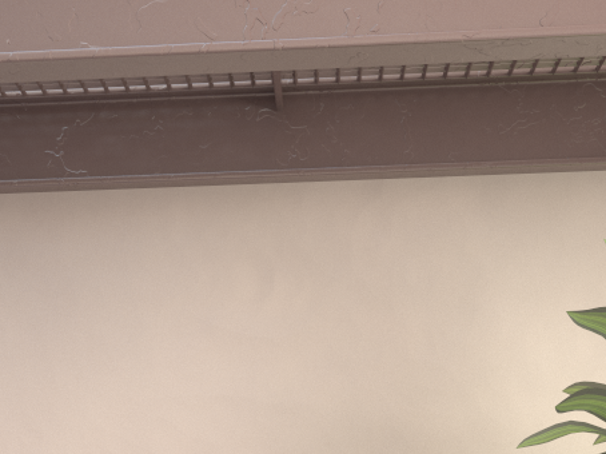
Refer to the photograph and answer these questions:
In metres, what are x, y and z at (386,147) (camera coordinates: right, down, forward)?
(0.18, -0.16, 2.87)

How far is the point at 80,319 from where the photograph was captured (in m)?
2.81

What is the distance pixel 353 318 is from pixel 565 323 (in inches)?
18.4

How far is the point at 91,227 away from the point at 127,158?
0.17 m

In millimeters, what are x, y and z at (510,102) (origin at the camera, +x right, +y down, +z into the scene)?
(446, -249, 2887)

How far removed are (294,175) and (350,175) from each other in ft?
0.40

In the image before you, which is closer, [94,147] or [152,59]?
[152,59]

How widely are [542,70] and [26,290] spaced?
1.22 meters

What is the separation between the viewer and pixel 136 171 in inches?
113

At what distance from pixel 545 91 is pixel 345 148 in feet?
1.46

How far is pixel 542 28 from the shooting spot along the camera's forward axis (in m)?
2.15

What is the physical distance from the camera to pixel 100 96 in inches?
114

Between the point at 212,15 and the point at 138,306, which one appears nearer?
the point at 212,15

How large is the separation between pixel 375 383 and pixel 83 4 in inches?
40.3

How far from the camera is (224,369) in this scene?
2777 mm

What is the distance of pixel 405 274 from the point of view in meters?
2.82

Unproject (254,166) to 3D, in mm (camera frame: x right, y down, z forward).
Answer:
(-109, -125, 2866)

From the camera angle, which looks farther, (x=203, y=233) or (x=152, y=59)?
(x=203, y=233)

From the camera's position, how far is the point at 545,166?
282 cm

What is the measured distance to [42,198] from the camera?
2.88 m

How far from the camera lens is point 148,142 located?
2884 mm
